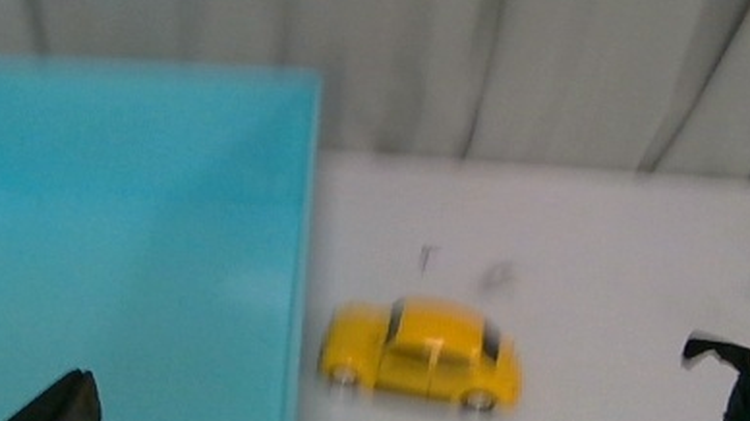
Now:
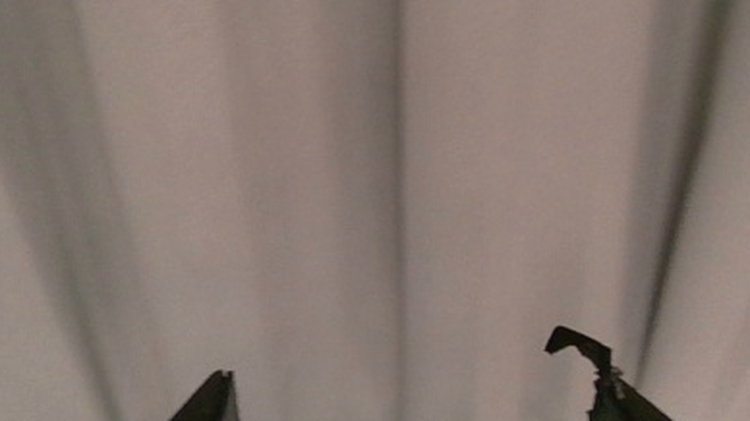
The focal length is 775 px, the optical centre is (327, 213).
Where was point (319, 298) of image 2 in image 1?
out of view
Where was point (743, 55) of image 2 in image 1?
out of view
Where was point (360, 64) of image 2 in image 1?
out of view
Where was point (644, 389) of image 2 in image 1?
[498, 51]
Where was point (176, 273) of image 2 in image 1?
out of view
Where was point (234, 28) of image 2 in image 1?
out of view
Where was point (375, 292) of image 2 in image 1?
out of view
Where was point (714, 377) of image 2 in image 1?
[558, 44]
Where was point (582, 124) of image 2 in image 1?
out of view
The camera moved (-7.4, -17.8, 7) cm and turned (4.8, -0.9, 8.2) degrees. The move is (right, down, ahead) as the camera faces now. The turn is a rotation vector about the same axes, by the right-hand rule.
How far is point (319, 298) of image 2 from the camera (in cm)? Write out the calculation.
In image 1: out of view, so can't triangulate
Estimated depth ≈ 38.0 cm
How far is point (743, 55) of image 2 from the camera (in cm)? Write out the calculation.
In image 1: out of view, so can't triangulate
Estimated depth ≈ 31.7 cm
